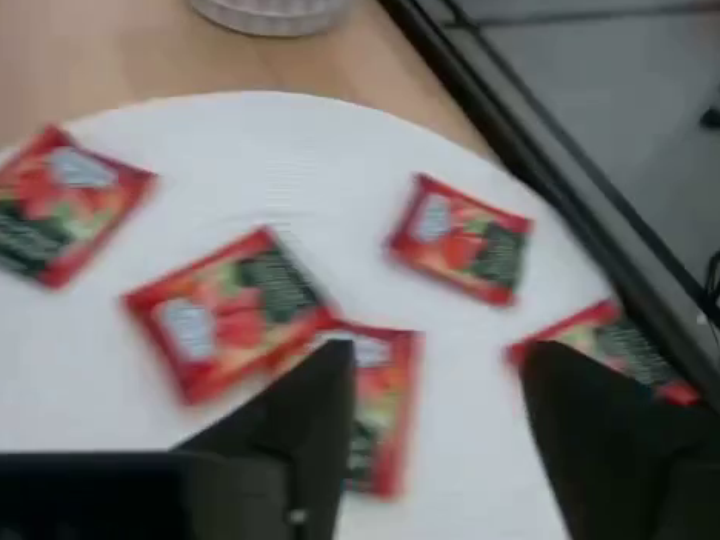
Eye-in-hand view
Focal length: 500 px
Tell me how wide the red tea sachet near (233, 310) is. Answer in mm. Roughly is fine.
71 mm
Could you estimate how far the red tea sachet near (233, 310) is from the camera (mm)? Roughly is fine.
229 mm
